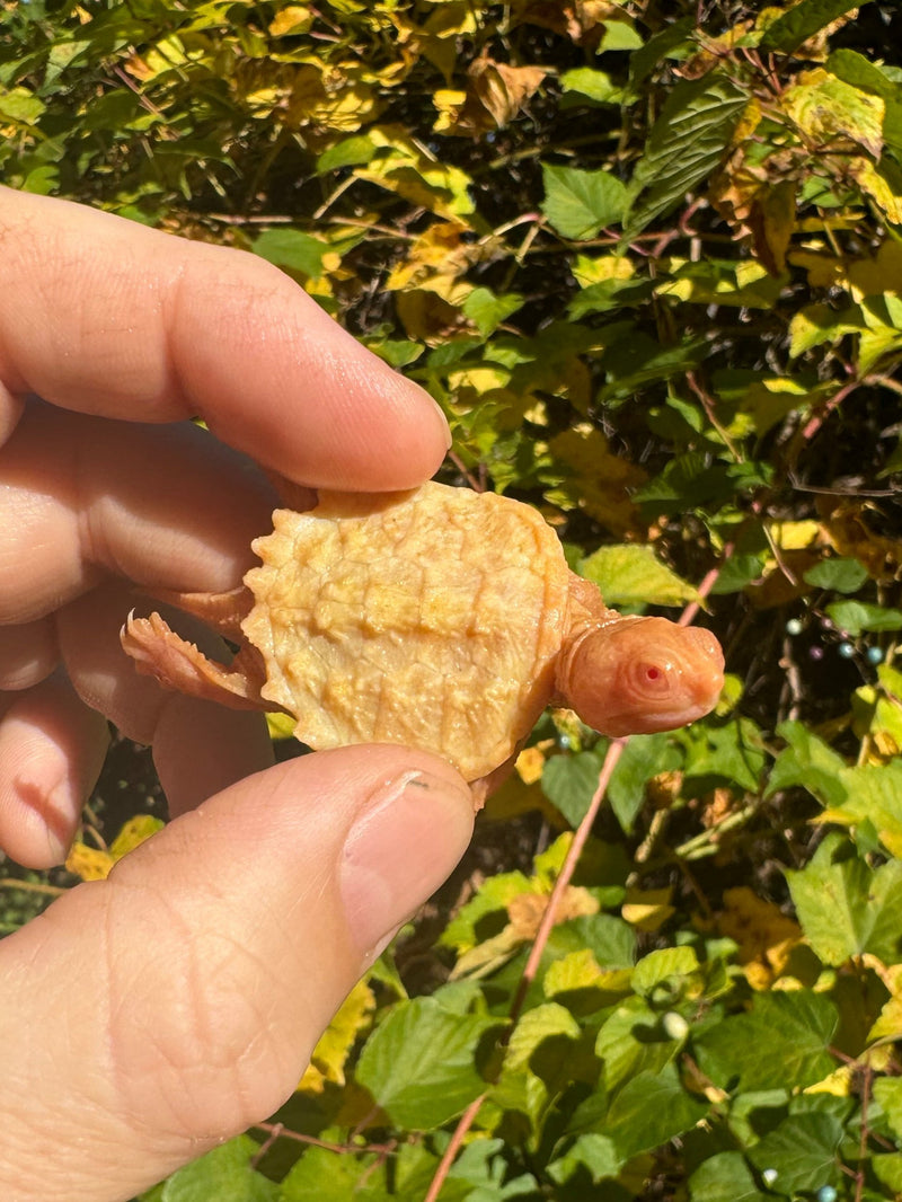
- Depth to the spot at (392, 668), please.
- Maybe 17.4 in.
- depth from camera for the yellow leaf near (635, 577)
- The yellow leaf near (635, 577) sits about 19.6 in away.
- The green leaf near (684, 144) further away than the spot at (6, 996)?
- yep
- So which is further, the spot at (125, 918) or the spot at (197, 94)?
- The spot at (197, 94) lies farther out.
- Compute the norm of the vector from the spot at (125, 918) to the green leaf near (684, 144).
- Around 13.5 in.
